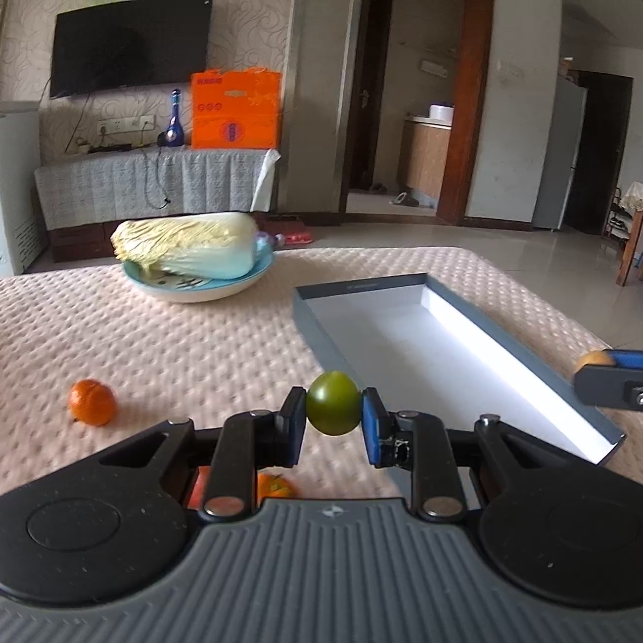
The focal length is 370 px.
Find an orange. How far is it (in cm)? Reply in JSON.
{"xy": [92, 402], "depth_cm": 23.0}
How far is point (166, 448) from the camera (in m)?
0.080
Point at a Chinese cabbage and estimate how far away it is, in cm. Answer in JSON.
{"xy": [192, 250], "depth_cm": 42.3}
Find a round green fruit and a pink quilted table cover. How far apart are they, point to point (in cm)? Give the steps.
Round green fruit: pixel (334, 409), depth ≈ 14.7 cm
Pink quilted table cover: pixel (137, 346), depth ≈ 33.5 cm
Difference in the image plane ≈ 19.9 cm
Depth difference = 33.5 − 14.7 = 18.8 cm
Straight-line distance = √(difference in the image plane² + depth difference²) = √(19.9² + 18.8²) = 27.4 cm
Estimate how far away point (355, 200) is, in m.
3.069
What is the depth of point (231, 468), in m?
0.074
